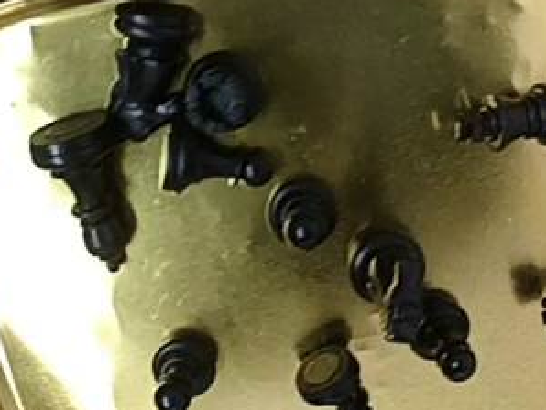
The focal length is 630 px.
What's the camera's distance to the surface at (85, 269)? Give it in centimetres. Tell me briefly.
=> From where the picture was taken, the surface at (85, 269) is about 14.7 centimetres away.
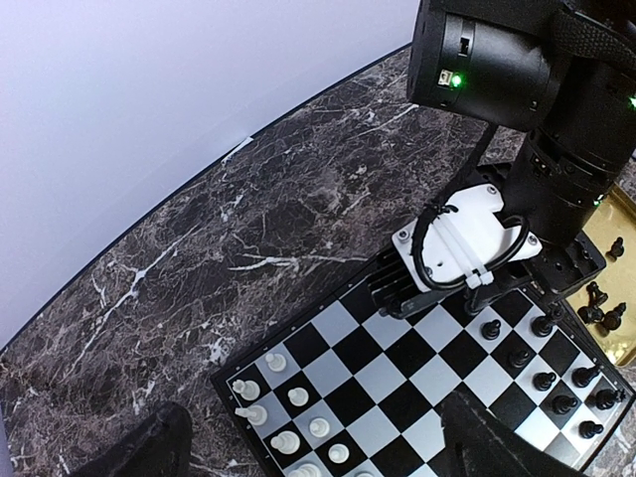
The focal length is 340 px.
What's the camera's distance to the surface at (333, 196)? Give it in centimetres. Tell me briefly.
=> From where the picture was taken, the surface at (333, 196) is about 39.2 centimetres away.
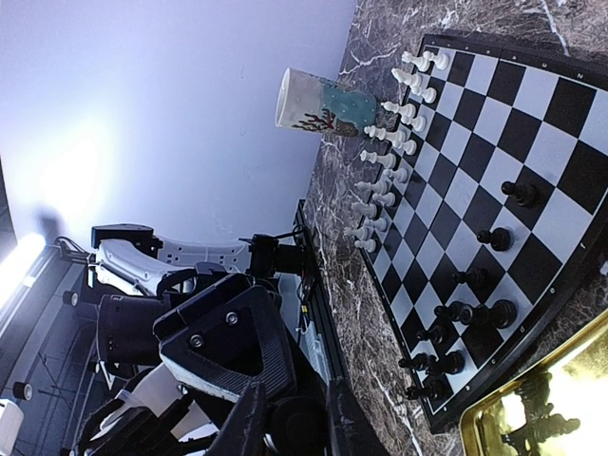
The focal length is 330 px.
What's the camera's distance to the surface at (320, 117)? Give it in centimetres. Tell me briefly.
=> From where the picture was taken, the surface at (320, 117) is about 44.1 centimetres away.
